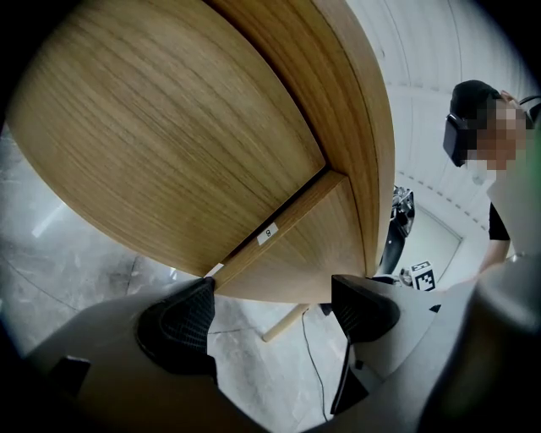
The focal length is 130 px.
> Work out how far the spot at pixel column 160, row 275 is from the camera's viewpoint.
Around 29.0 cm.
> Work out how far the spot at pixel column 163, row 273 is from the camera's viewpoint.
Around 30.3 cm.
> Work out how far the spot at pixel column 172, row 273 is from the camera's viewpoint.
Around 33.3 cm.
> Work out how far the spot at pixel column 223, row 299 is from the camera's viewpoint.
Around 41.7 cm.
> Work out how far the spot at pixel column 286, row 314 is from the camera's viewpoint.
Around 61.0 cm.
